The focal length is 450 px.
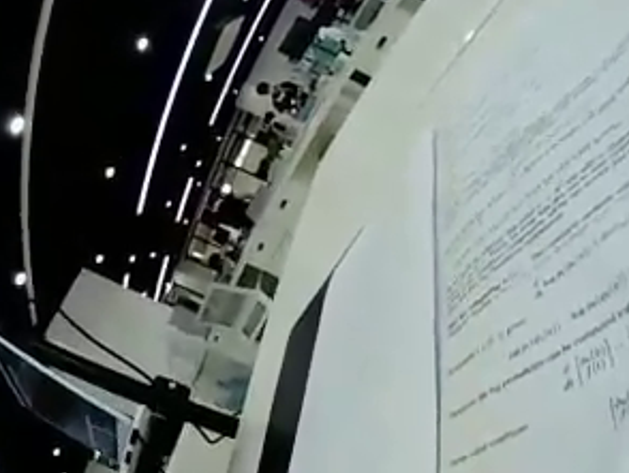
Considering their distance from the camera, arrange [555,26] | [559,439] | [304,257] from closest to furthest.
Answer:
[559,439], [555,26], [304,257]

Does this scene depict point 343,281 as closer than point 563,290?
No

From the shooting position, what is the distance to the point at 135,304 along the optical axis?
459.2 centimetres

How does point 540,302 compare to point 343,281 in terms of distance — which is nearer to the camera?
point 540,302

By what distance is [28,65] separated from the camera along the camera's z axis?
243.5cm

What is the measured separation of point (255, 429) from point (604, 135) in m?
0.450

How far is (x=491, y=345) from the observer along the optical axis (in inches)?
5.20

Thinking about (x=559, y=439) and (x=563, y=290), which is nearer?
(x=559, y=439)

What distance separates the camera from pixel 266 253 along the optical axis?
2.997 meters

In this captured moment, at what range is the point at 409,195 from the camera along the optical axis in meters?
0.296

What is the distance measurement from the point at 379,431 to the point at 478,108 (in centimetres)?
18.7

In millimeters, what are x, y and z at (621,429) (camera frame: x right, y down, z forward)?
(62, 37, 70)

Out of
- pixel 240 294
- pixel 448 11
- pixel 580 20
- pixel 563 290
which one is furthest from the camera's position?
pixel 240 294

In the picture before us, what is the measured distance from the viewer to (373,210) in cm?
40.0

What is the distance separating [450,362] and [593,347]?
0.219ft

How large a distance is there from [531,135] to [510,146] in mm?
15

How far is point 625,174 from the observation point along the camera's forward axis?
10.5 centimetres

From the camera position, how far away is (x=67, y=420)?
585 mm

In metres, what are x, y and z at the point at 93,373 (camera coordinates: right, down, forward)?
(-0.341, 0.188, 0.605)

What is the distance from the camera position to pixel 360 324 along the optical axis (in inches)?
10.85

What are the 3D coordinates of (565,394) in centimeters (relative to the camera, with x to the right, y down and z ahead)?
(6.0, 3.6, 9.1)

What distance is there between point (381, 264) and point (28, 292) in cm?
452.2

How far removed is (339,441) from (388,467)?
67 mm
